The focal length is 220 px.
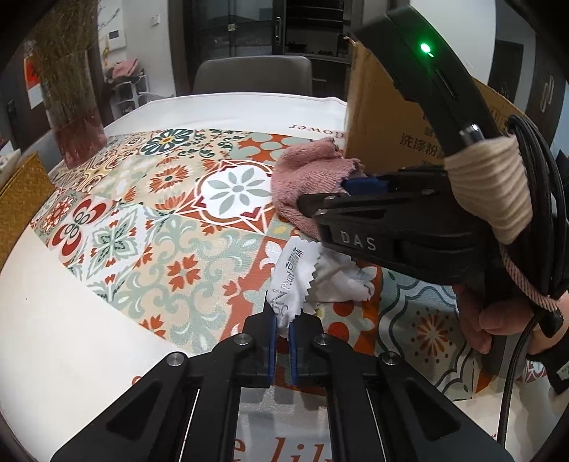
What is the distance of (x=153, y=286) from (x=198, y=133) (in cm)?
26.8

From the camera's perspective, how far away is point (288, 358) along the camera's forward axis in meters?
0.11

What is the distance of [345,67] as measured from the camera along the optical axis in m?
2.21

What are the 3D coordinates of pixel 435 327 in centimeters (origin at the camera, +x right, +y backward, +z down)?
(10.9, -11.8, 6.1)

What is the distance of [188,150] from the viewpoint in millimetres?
265

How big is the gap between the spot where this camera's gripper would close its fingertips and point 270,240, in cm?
5.1

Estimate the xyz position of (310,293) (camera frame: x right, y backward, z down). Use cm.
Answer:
(1.6, -12.3, 3.0)

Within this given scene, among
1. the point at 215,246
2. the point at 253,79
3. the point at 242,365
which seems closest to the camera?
the point at 242,365

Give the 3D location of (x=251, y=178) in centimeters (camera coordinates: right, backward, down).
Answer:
(-3.2, -21.8, -6.5)

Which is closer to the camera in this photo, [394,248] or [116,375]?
[394,248]

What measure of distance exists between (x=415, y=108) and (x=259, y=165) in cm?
17.6

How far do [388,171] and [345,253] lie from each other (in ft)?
0.54

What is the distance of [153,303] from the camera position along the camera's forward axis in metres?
0.13

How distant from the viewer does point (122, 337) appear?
10.9cm

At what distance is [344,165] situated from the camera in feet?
0.53

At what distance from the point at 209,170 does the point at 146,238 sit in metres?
0.10

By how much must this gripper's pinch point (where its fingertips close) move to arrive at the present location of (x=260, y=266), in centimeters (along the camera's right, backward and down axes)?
(-1.4, -2.1, -1.8)

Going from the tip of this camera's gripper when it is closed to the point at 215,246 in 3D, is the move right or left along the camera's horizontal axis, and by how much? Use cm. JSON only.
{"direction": "left", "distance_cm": 5.0}

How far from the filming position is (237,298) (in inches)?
5.33

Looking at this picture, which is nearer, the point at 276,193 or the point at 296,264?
the point at 296,264

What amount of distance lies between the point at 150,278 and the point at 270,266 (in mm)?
91

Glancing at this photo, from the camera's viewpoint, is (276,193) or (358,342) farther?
(276,193)

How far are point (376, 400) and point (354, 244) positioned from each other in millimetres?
61

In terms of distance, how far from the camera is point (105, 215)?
0.18 meters

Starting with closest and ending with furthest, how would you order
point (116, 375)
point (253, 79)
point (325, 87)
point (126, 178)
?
point (116, 375)
point (126, 178)
point (253, 79)
point (325, 87)

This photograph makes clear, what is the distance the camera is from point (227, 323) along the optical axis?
0.12 metres

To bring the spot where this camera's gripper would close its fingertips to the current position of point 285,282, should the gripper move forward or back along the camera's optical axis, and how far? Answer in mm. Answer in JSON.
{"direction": "back", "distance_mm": 26}
